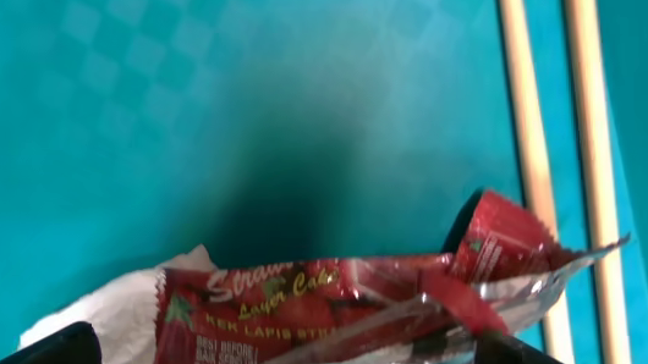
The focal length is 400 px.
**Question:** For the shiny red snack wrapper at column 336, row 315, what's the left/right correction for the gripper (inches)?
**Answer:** 0.7 inches to the right

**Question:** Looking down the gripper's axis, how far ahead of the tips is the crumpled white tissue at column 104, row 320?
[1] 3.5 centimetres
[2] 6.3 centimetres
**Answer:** [1]

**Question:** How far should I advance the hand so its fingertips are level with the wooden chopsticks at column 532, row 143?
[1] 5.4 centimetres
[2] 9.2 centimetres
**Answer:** [1]

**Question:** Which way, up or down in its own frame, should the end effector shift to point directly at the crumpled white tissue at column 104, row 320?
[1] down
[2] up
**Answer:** [1]

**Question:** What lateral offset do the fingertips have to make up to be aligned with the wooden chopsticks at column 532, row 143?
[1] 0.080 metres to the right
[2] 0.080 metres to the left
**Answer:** [1]

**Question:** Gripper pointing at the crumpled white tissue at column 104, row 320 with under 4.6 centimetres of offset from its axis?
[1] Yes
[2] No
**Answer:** [2]

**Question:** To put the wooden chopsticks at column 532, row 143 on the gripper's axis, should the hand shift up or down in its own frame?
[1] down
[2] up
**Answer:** [2]

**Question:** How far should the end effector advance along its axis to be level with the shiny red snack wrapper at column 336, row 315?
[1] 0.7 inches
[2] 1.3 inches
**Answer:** [2]

